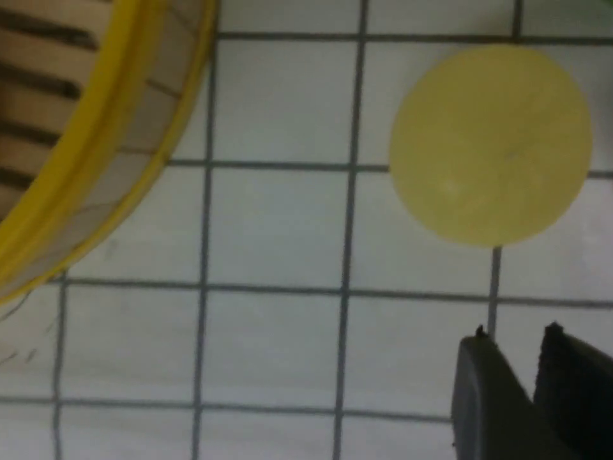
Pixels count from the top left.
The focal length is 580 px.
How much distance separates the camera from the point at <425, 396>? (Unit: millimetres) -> 197 millimetres.
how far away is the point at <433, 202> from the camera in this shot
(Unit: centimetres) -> 17.3 centimetres.
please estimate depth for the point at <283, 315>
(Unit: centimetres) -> 19.9 centimetres.
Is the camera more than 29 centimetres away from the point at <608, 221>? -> No.
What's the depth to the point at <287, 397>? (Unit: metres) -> 0.200 metres.
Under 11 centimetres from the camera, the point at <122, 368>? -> No.
